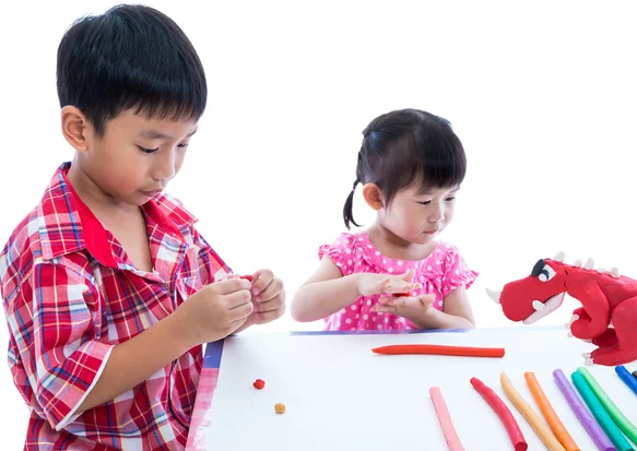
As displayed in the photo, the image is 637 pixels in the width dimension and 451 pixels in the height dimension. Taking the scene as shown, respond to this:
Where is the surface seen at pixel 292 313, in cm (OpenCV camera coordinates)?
(-4, 15, 115)

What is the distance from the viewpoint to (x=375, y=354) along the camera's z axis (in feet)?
2.93

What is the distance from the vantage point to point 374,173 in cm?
115

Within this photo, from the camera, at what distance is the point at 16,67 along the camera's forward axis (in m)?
1.68

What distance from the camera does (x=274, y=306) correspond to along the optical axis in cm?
95

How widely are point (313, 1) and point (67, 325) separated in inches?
50.2

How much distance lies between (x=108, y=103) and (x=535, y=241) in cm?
147

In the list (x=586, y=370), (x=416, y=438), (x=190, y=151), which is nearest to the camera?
(x=416, y=438)

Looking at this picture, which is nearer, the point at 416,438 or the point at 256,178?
the point at 416,438

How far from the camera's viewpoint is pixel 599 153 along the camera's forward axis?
1963mm

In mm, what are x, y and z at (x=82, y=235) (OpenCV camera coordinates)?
(-267, 11, 795)

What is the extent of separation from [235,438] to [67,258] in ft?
0.89

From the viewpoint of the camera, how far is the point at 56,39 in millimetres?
1677

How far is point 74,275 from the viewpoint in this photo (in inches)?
30.3

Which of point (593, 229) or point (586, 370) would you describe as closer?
point (586, 370)

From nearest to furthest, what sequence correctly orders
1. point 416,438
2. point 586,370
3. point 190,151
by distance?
point 416,438 < point 586,370 < point 190,151

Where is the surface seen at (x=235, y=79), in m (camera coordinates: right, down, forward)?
(-0.22, -0.38, 1.83)

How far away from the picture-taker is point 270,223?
6.39ft

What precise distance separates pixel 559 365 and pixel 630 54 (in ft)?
4.41

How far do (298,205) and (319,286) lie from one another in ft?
2.85

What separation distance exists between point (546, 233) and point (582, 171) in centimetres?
20

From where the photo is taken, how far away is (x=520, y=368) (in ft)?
2.82

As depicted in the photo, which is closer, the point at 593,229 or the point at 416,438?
the point at 416,438
